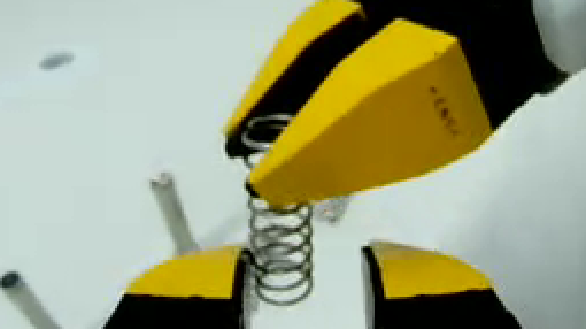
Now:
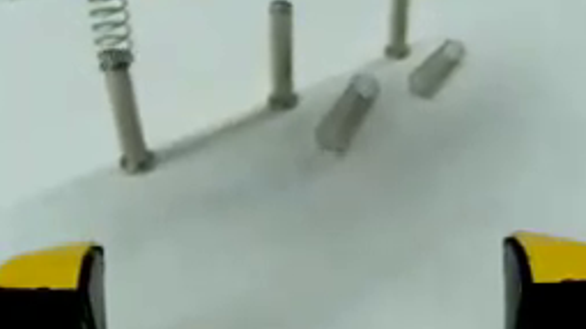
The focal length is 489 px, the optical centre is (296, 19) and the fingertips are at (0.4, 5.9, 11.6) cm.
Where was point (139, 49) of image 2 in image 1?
[30, 214]
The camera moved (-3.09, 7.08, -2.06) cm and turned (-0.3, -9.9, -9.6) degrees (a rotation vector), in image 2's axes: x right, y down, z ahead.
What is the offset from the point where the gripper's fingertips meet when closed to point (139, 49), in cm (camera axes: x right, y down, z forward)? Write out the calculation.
In image 1: (30, 214)
Lens distortion: too large to triangulate
Estimated depth ~ 32.4 cm
Right of the camera ~ -10.8 cm
Down from the camera ~ 2.1 cm
From the fingertips = (right, down, depth) - fingertips = (-10.8, 2.1, 32.4) - (0.4, 5.9, 11.6) = (-11.2, -3.8, 20.8) cm
Between the fingers? no
